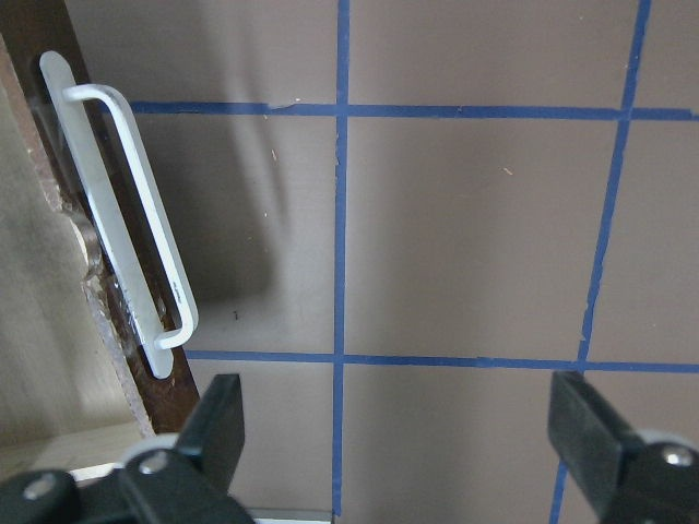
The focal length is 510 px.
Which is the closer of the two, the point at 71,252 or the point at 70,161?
the point at 70,161

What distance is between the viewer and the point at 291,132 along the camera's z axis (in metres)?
0.441

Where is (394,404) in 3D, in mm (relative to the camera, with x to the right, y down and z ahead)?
(37, 148, 525)

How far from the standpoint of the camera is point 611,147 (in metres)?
0.434

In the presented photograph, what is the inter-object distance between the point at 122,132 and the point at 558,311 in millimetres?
396

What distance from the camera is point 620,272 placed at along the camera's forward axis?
1.540ft

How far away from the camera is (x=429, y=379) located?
0.513 meters

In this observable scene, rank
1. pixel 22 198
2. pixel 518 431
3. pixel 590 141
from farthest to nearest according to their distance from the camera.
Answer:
pixel 518 431 → pixel 590 141 → pixel 22 198

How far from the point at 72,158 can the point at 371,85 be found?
0.781 ft

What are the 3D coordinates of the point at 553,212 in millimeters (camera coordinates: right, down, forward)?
(173, -42, 454)

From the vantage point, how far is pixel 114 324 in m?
0.305

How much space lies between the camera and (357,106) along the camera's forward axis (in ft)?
1.418

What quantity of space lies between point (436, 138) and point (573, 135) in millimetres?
116

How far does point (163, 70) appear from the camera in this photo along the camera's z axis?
16.88 inches

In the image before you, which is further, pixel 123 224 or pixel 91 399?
pixel 91 399

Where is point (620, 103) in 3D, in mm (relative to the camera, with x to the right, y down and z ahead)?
(217, -130, 422)

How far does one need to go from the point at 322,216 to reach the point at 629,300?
297 millimetres

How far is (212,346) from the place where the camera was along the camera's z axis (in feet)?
1.675

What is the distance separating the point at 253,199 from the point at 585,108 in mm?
295

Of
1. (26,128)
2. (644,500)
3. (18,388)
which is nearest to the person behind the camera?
(644,500)

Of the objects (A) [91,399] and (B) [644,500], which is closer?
(B) [644,500]

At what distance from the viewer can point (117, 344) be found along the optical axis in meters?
0.306

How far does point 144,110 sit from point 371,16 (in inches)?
8.20
